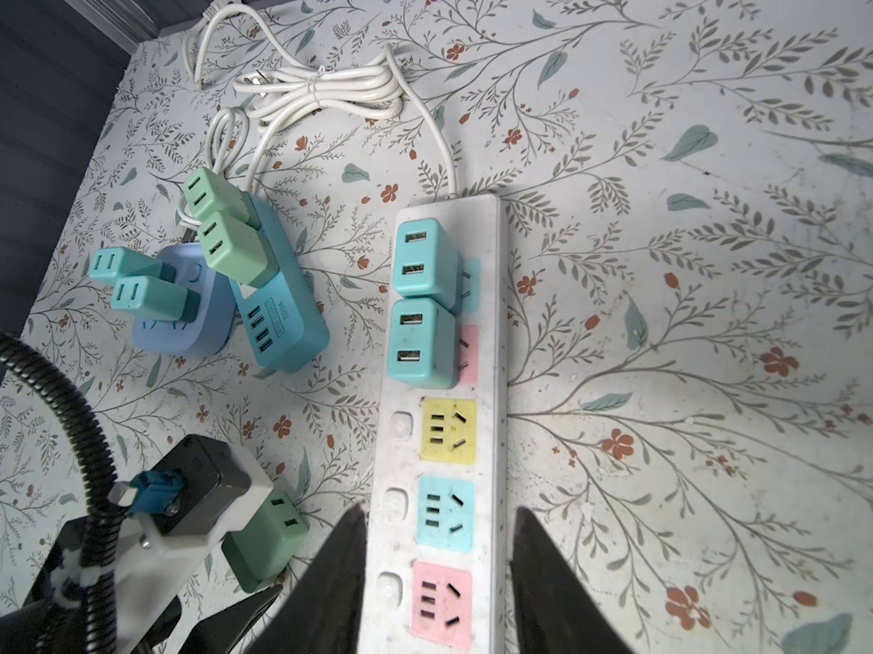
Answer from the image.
Query: From this camera angle, which side of the teal plug at (147, 296) should you avoid searching to find the white power strip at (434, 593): left or right?
Result: left
Query: Which side of the green plug at (259, 550) is the midpoint between the green plug at (259, 550) and the white power strip, right or left?
Result: right
Query: After spinning the image half a turn, is the teal plug at (147, 296) on the left-hand side?
Result: no
